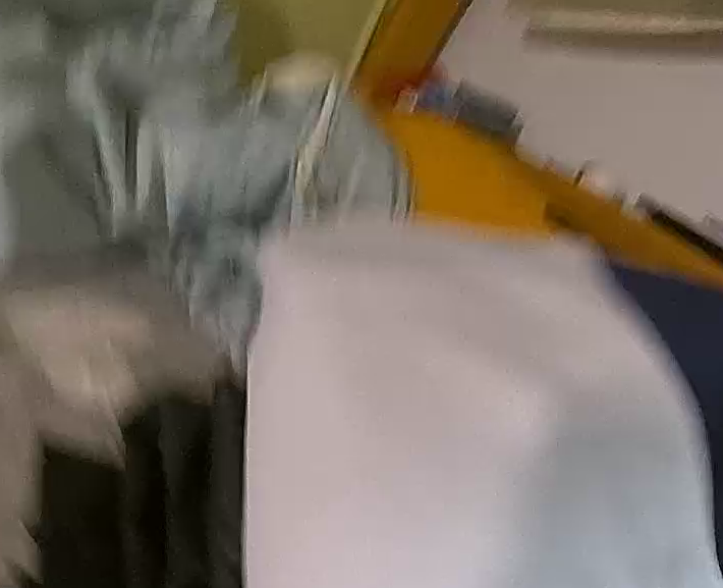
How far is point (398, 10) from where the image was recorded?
3.167 ft

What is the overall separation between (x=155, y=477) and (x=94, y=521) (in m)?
0.022

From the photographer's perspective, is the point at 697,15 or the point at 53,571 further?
the point at 697,15

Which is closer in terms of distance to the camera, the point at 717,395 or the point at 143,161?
the point at 717,395

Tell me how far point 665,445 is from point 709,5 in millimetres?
704

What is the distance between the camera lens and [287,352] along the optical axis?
159 mm

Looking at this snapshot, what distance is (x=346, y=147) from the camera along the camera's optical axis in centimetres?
56.1

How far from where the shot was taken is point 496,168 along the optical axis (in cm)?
65.1

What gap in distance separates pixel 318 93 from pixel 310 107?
0.052 ft

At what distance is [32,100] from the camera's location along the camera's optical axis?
0.399 m

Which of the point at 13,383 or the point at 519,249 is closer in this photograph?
the point at 519,249

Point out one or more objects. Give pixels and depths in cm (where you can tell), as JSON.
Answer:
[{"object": "folded white-and-navy sweatshirt", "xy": [460, 488], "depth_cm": 11.6}, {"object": "black garment", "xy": [165, 529]}]

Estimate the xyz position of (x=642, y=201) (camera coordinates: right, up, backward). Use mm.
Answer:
(314, 118, -663)

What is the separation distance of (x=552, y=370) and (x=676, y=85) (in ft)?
2.462

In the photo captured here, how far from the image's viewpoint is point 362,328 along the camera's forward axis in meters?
0.158

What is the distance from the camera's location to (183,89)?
0.589 metres

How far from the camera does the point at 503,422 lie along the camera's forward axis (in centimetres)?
12.5

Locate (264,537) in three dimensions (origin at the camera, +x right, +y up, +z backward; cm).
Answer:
(-2.1, -5.0, -12.2)
